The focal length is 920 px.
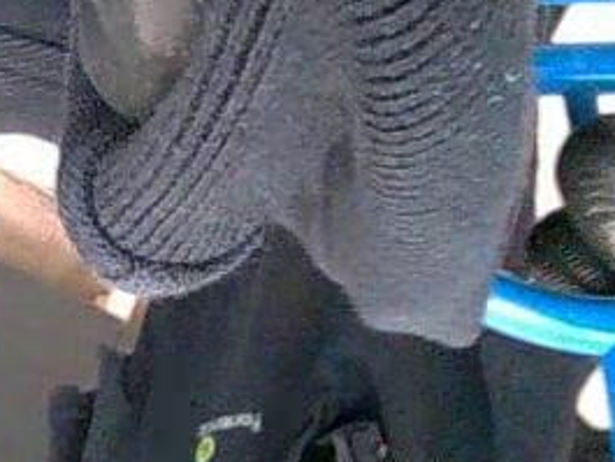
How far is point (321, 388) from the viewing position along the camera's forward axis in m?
0.769

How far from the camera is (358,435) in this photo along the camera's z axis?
723 millimetres

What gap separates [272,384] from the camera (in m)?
0.782

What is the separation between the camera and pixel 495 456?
0.710 metres

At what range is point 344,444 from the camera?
714 mm
